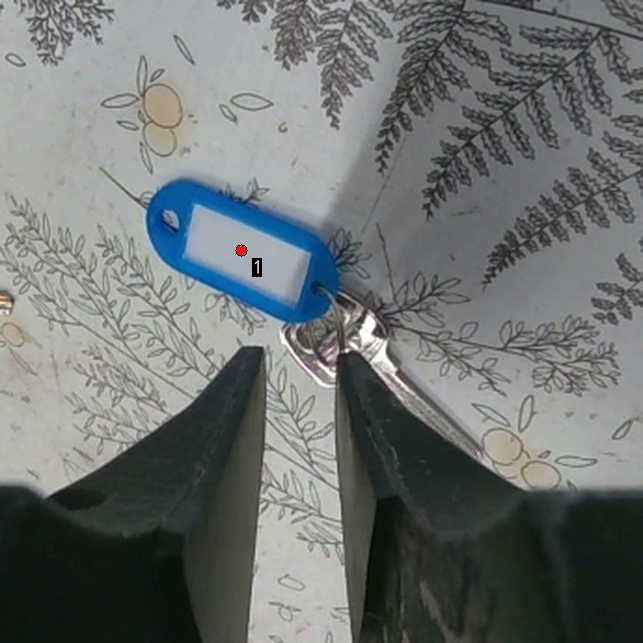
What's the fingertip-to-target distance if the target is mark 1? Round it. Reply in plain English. Looks like 3 cm.
